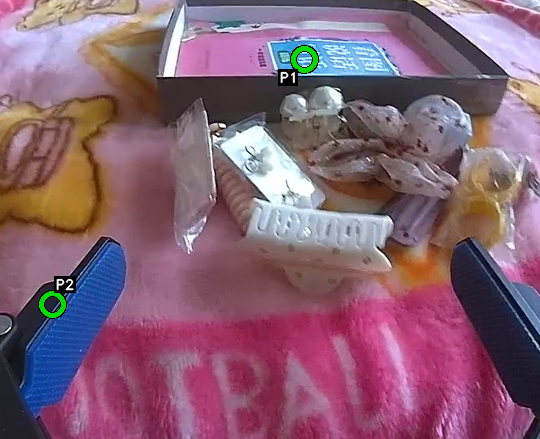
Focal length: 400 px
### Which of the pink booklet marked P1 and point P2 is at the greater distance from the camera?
The pink booklet marked P1

